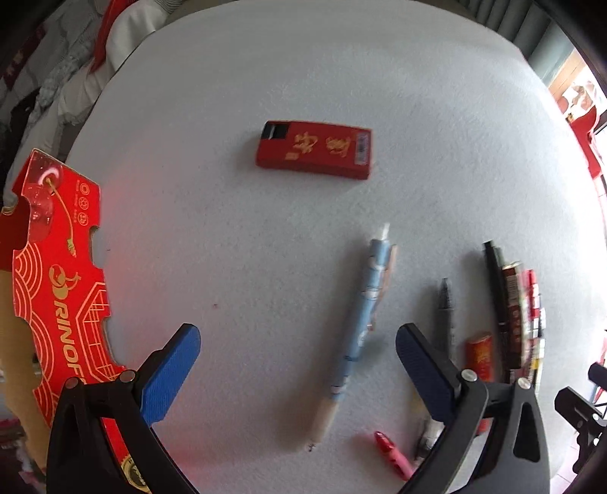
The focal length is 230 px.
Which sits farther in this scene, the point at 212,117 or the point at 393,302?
the point at 212,117

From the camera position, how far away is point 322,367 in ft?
0.361

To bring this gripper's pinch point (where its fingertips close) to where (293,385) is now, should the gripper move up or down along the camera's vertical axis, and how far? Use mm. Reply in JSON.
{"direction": "down", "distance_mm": 31}

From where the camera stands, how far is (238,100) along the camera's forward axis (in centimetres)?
14.1

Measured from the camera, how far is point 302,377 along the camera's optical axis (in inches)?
4.34

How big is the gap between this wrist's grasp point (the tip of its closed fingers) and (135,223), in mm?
129

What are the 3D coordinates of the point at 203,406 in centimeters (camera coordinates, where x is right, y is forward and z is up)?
(-5.7, 11.2, -8.8)

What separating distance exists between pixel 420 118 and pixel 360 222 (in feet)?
0.315

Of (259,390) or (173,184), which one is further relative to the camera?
(173,184)

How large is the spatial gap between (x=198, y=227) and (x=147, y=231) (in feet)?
0.139

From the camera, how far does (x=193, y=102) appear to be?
147 millimetres

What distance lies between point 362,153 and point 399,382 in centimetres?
12.6

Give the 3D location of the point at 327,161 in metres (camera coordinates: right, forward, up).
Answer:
(0.016, 0.117, 0.052)

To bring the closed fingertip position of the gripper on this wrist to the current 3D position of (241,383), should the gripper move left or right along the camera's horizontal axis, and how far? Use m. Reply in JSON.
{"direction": "left", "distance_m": 0.031}

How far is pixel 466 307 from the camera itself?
106 mm

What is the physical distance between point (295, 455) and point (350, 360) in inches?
2.80

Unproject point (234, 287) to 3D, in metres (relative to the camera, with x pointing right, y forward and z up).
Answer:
(-0.034, 0.120, -0.015)

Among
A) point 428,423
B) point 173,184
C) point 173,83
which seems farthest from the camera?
point 173,83

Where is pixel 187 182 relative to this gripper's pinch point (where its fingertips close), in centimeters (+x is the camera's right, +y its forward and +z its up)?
(-7.2, 0.3, 8.5)

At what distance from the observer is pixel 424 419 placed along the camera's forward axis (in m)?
0.099

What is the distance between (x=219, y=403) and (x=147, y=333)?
0.208 feet

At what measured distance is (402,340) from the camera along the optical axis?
0.100 m

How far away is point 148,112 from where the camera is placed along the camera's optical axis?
15.3 centimetres

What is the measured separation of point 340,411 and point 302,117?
177mm

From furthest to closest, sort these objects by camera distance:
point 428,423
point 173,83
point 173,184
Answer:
point 173,83 > point 173,184 > point 428,423

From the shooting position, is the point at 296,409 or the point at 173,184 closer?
the point at 296,409

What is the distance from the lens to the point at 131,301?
0.125 metres
